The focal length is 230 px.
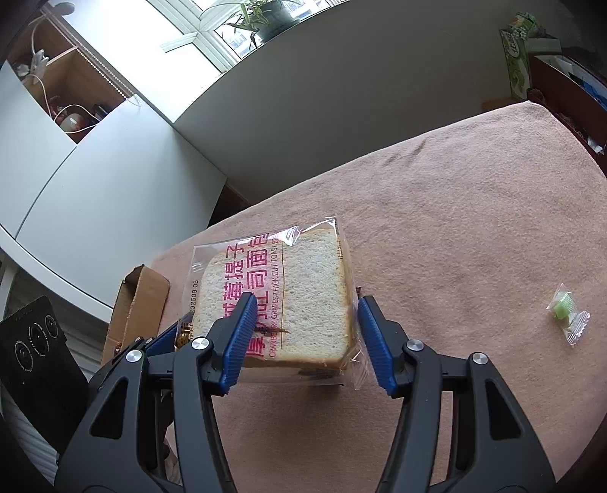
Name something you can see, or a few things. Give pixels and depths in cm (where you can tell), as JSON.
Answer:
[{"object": "green sweet", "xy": [565, 309]}, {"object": "cardboard box", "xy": [140, 303], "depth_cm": 31.1}, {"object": "desk", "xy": [474, 212], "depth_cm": 15.4}]

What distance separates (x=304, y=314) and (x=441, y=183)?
0.17m

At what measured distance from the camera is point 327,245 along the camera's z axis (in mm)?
131

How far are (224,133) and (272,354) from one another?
778mm

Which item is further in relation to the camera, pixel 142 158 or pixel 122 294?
pixel 142 158

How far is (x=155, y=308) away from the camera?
13.34 inches

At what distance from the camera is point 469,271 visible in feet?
0.45

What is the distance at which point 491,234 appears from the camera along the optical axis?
5.37 inches

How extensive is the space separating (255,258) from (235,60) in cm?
146.1

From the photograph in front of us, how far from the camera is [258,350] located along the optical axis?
0.359 ft

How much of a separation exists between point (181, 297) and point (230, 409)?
0.22 meters

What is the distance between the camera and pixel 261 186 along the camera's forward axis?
0.90m

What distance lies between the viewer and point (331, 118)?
643 millimetres

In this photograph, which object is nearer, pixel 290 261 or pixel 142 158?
pixel 290 261

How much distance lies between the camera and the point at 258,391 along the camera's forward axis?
17.6cm

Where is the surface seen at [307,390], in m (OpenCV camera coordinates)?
(0.002, 0.118, 0.155)

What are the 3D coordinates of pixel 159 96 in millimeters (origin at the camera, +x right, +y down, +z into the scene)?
(-536, -526, 614)

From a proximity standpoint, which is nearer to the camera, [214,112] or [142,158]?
[142,158]
